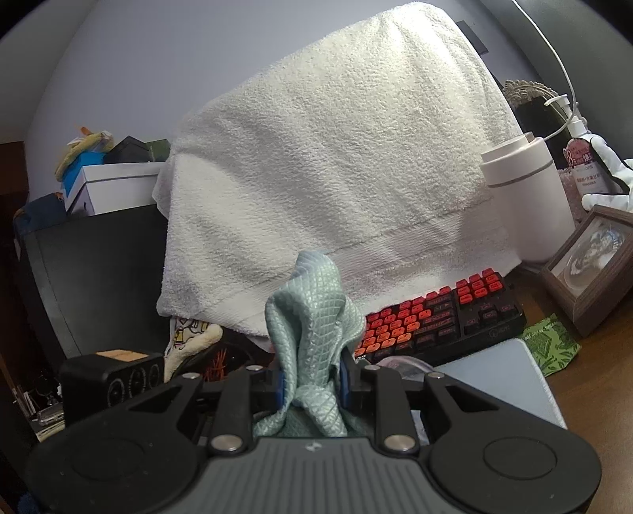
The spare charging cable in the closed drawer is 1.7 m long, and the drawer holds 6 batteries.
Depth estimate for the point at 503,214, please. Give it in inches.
11in
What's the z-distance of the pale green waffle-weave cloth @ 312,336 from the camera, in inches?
5in
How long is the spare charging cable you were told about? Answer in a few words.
1.7 m long
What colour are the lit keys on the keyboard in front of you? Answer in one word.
Red
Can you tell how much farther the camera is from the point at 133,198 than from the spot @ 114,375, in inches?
15in
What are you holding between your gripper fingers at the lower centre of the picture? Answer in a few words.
A pale green textured cloth
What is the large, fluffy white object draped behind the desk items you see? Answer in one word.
Towel
